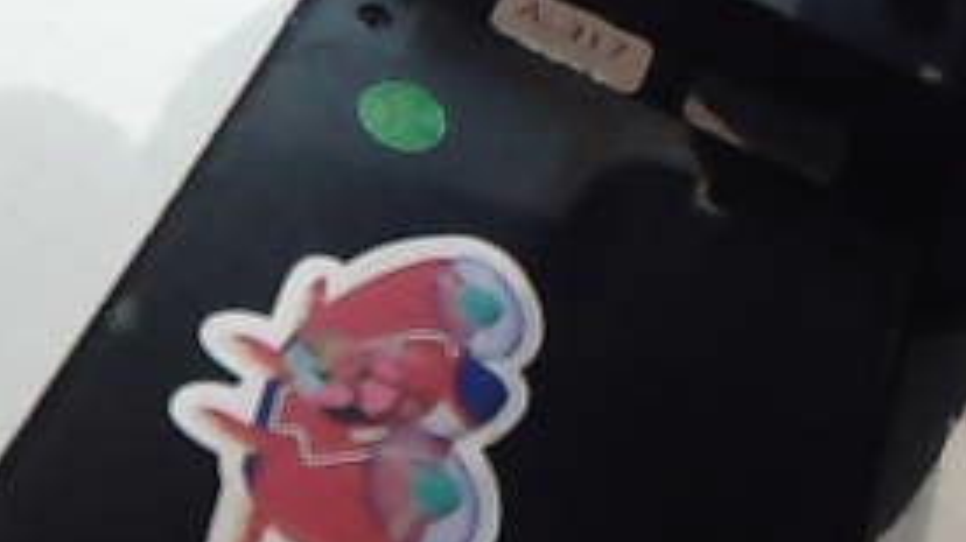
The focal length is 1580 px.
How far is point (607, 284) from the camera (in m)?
0.172
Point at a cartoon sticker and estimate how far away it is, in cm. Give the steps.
Location: (365, 407)
Endpoints: (173, 417), (519, 417)
Size in the image = 519 - 173 = 346 px
True size ~ 3.5 cm
Depth = focal length * true size / size in the image = 1580 * 3.5 / 346 = 16.0 cm
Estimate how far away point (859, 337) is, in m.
0.177
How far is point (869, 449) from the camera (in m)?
0.169
